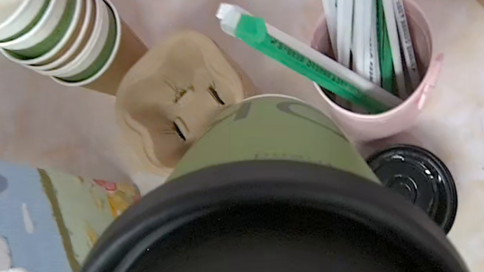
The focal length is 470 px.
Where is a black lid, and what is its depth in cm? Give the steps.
Location: (410, 170)
Edge pixels: (383, 151), (457, 205)
Apparent span = sqrt((457 - 383)^2 + (205 - 151)^2) = 92 px
True span: about 7.4 cm
Depth = focal length * true span / apparent span = 470 * 7.4 / 92 = 37.8 cm
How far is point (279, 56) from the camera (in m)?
0.320
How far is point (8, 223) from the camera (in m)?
0.308
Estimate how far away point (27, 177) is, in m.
0.346
